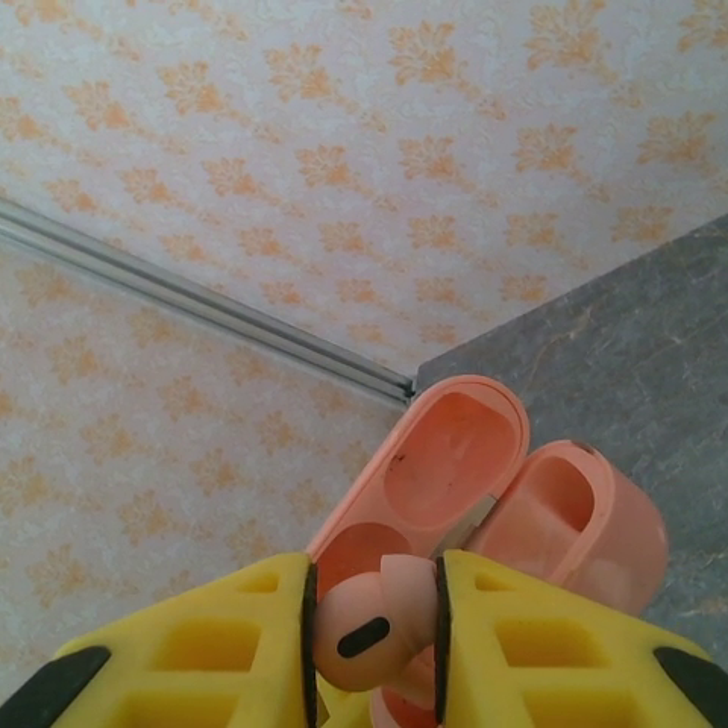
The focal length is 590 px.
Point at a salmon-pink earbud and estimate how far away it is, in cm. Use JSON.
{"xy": [378, 615], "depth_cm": 8.1}
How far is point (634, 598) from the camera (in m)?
0.097
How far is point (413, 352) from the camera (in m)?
0.801
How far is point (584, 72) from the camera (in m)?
0.406
